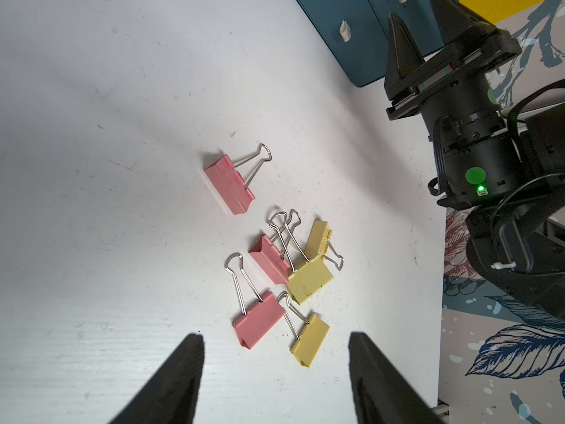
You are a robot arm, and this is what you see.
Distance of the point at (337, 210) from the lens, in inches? Approximately 14.0in
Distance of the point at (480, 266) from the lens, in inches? Approximately 8.5in
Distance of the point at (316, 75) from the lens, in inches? Approximately 13.2in
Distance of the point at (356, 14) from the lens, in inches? Approximately 11.5in
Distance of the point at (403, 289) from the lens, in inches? Approximately 19.2in
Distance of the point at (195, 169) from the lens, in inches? Approximately 8.5in
